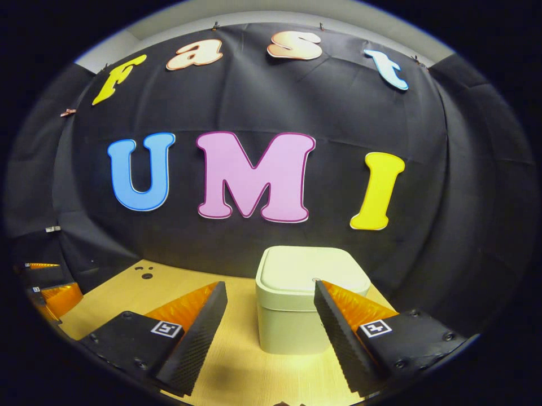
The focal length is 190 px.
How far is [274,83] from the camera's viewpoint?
0.434 metres

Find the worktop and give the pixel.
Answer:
[241, 366]

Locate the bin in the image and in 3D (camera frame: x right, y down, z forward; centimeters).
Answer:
(298, 299), at (4.1, 16.0, 23.0)

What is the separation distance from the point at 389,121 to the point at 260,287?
637 millimetres

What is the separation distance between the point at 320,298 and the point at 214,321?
8.0 centimetres

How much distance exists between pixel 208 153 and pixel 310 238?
43.8 centimetres

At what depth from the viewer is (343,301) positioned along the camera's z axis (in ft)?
0.326

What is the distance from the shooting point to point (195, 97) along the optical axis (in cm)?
43.8

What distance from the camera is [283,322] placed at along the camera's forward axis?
244mm

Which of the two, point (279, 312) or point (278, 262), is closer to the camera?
point (279, 312)

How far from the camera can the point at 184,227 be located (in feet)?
1.894

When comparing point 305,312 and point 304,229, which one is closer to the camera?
point 305,312

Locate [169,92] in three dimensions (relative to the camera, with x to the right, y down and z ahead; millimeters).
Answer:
(-336, -419, 420)

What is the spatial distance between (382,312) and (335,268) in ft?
0.800

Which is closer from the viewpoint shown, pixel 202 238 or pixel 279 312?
pixel 279 312

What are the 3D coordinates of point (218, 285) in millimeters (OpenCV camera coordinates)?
(-43, 76, 129)

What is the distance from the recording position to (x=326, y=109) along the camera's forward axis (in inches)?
17.79

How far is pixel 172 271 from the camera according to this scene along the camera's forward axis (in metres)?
0.670

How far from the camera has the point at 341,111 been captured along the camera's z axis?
0.450 meters
